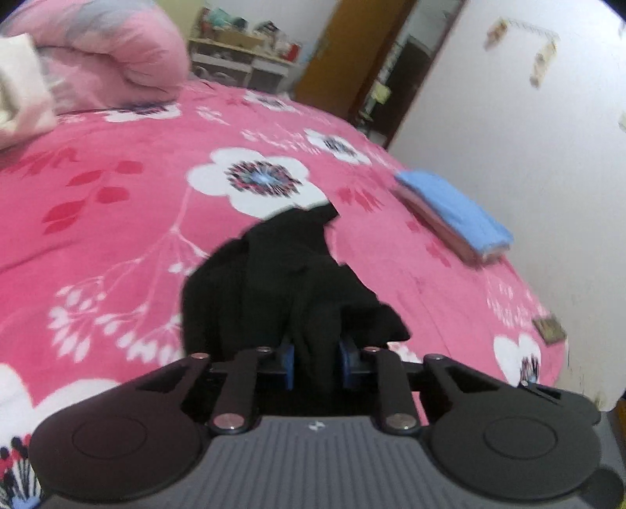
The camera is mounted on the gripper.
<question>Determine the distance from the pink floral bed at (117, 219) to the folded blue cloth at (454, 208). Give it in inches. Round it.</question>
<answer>26 in</answer>
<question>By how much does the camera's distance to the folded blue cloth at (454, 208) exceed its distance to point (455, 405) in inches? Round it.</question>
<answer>22 in</answer>
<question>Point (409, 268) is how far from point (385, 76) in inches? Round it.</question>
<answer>123 in</answer>
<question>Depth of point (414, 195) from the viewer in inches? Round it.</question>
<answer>26 in</answer>
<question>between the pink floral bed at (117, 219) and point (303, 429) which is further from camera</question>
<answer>the pink floral bed at (117, 219)</answer>
